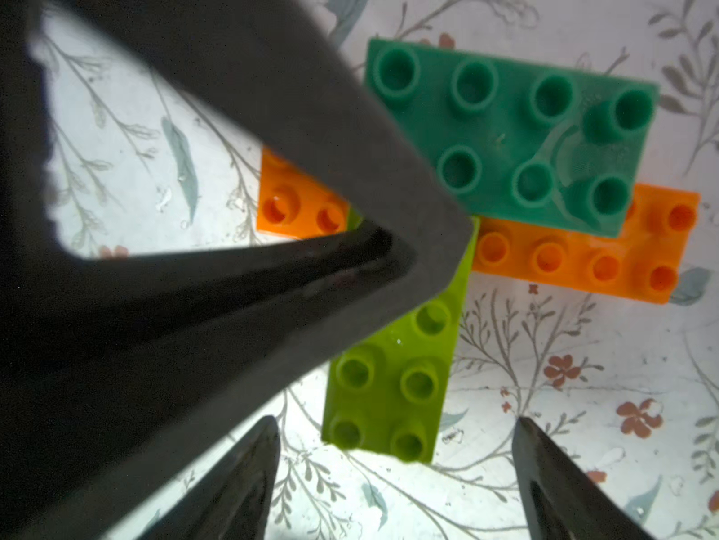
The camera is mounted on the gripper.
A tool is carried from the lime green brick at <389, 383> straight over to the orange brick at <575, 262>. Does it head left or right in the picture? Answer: right
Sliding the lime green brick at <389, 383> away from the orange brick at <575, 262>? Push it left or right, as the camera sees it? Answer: left
